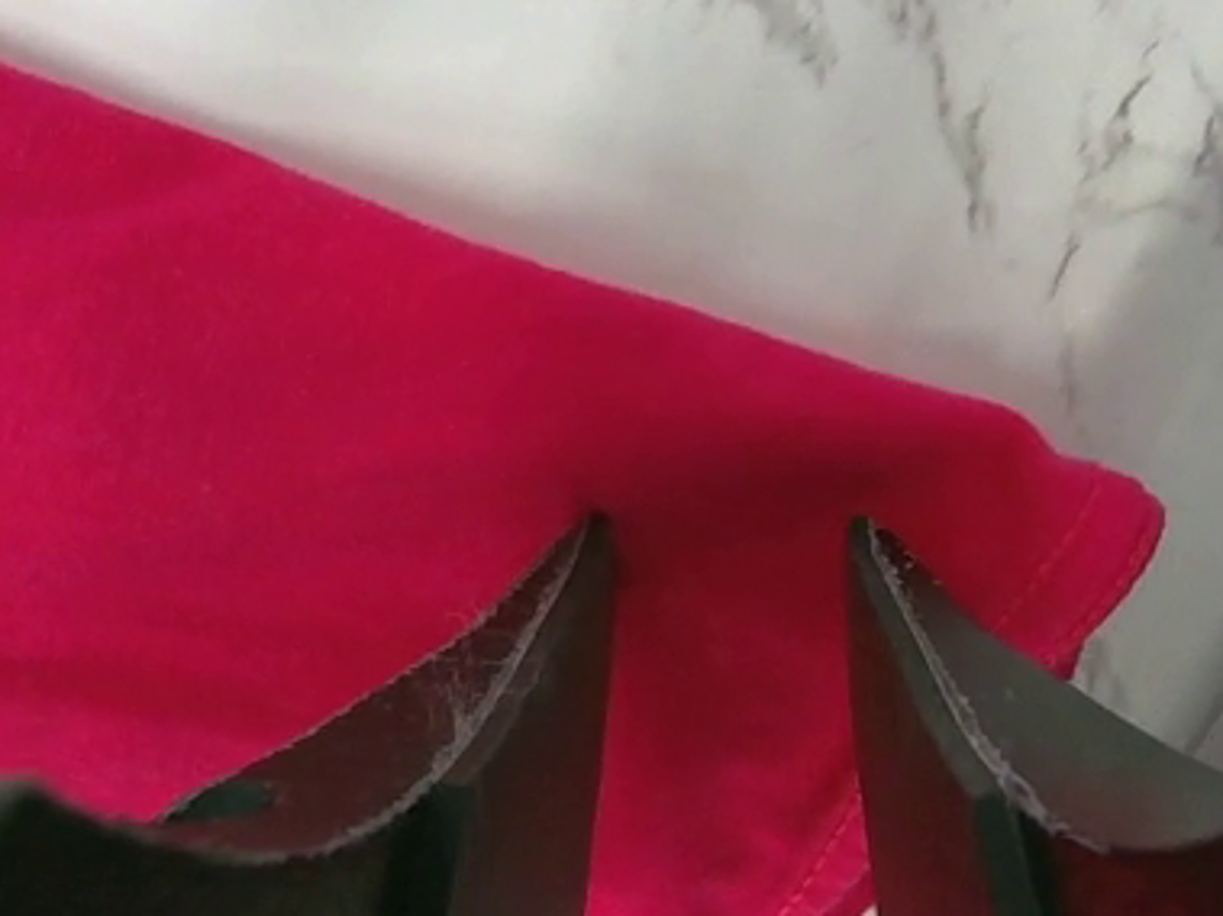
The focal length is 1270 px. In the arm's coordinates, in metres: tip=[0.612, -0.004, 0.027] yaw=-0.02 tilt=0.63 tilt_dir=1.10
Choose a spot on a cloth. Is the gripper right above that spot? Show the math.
Cloth: at (124, 440)
Going straight down, the gripper lands at: (712, 538)
Error right in the image ~ -0.063 m
Error up in the image ~ 0.020 m
Image right, in the arm's axes = (cos(yaw), sin(yaw)) = (cos(-0.02), sin(-0.02)) = (1.000, -0.020)
Image up, in the arm's axes = (-sin(yaw), cos(yaw)) = (0.020, 1.000)
Move = error right * image right + error up * image up = -0.063 * (1.000, -0.020) + 0.020 * (0.020, 1.000) = (-0.063, 0.021) m
Target = tip + move = (0.612, -0.004) + (-0.063, 0.021) = (0.549, 0.017) m
Distance to move = sqrt((-0.063)**2 + 0.021**2) = 0.066 m
Lined up (within 0.02 m)? 0.066 >= 0.02, so no
